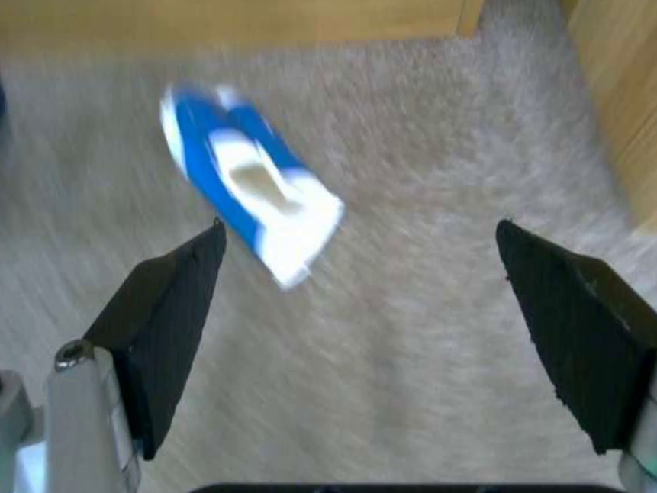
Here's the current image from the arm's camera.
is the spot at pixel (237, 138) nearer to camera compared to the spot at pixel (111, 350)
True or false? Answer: false
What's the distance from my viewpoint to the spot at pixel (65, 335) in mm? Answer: 296 mm
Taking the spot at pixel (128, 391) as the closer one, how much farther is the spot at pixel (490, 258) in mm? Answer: 216 mm
